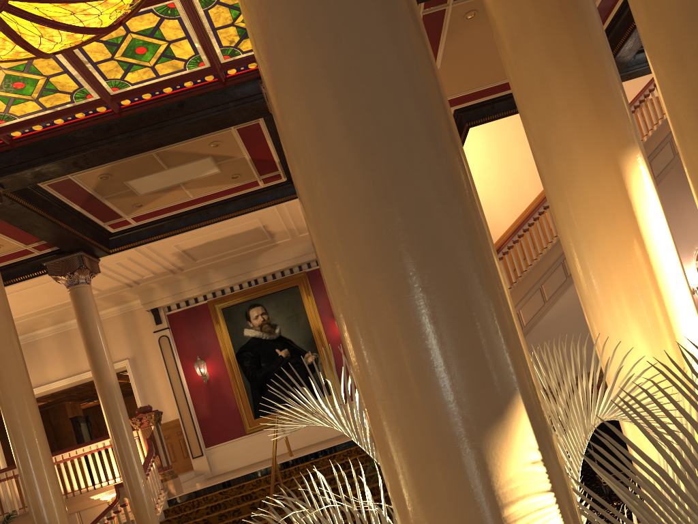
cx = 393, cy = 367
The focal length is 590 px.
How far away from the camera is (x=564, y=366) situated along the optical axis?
1138 cm

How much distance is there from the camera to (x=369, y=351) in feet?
3.59

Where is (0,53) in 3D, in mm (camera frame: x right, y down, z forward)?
(-3317, -2604, 4917)

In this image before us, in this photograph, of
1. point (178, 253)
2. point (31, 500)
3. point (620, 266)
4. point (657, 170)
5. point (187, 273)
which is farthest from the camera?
point (187, 273)

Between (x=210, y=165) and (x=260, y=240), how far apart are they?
449 centimetres

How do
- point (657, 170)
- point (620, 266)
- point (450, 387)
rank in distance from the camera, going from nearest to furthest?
point (450, 387) → point (620, 266) → point (657, 170)

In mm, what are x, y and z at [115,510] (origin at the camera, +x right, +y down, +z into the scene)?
(-4537, 2330, 9667)

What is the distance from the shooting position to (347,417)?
1.62 m

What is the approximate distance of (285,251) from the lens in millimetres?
14468

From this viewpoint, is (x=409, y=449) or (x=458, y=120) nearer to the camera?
(x=409, y=449)

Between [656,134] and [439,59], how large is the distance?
5.85 metres

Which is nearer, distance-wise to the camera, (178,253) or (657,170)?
(657,170)

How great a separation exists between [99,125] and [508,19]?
6409 mm

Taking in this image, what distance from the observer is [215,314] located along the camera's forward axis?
48.0ft

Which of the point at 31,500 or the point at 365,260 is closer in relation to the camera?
the point at 365,260

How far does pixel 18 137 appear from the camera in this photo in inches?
265

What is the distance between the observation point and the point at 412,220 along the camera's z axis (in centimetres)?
105

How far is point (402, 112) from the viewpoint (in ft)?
3.50

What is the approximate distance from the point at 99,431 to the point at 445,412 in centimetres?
2147

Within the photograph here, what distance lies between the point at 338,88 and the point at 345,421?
86 centimetres

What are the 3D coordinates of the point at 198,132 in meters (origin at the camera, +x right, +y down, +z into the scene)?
(-2.47, -2.89, 7.30)

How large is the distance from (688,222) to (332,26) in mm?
16718

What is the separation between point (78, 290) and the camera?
9.75 meters
